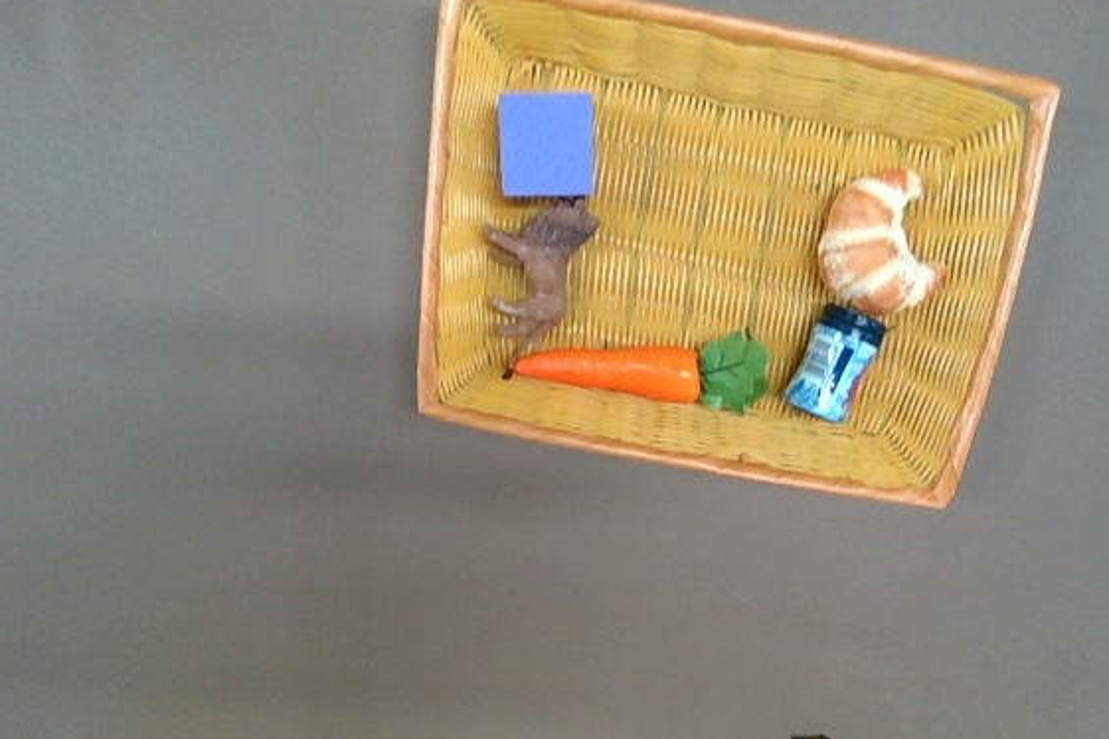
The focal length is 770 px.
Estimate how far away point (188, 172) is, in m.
0.554
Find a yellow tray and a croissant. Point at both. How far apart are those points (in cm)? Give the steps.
Yellow tray: at (736, 123), depth: about 53.9 cm
Croissant: at (872, 269), depth: about 52.2 cm
Gap across the image: about 14.1 cm
Depth gap = 53.9 - 52.2 = 1.7 cm
Total distance = sqrt(gap across the image^2 + depth gap^2) = sqrt(14.1^2 + 1.7^2) = 14.2 cm
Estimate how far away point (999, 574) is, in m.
0.628
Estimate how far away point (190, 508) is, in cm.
62.0
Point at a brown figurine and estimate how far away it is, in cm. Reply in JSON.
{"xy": [546, 242], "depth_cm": 53.5}
